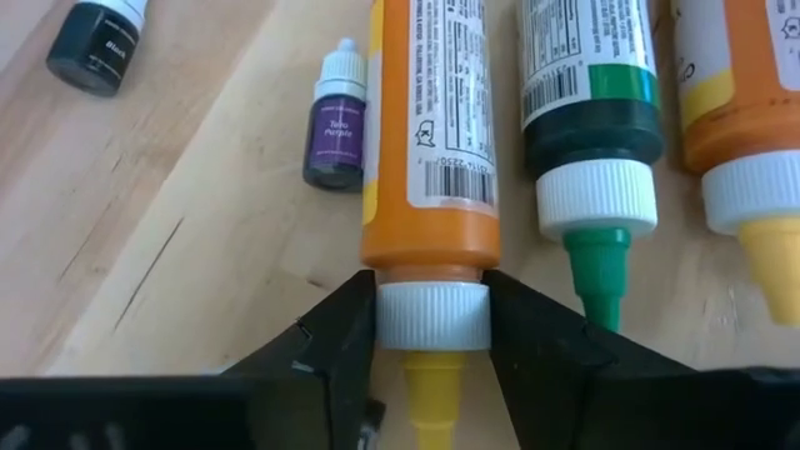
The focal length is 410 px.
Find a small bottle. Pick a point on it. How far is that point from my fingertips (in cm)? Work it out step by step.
Where the fingertips would meet: at (438, 294), depth: about 10.9 cm
Small bottle: at (334, 151), depth: about 11.1 cm
Ahead = object depth - fingertip depth = 11.1 - 10.9 = 0.2 cm
Right of the fingertips: about -2.8 cm
Down from the fingertips: about -3.8 cm
Distance = sqrt(ahead^2 + right^2 + down^2) = sqrt(0.2^2 + (-2.8)^2 + (-3.8)^2) = 4.7 cm
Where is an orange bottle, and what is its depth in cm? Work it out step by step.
Pixel: (431, 230)
Edges: (364, 224), (498, 224)
Span in the image = 498 - 364 = 134 px
Physical span: about 3.2 cm
Depth = focal length * physical span / span in the image = 410 * 3.2 / 134 = 9.8 cm
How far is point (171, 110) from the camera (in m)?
0.135
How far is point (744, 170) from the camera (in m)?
0.099
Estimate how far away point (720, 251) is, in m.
0.118
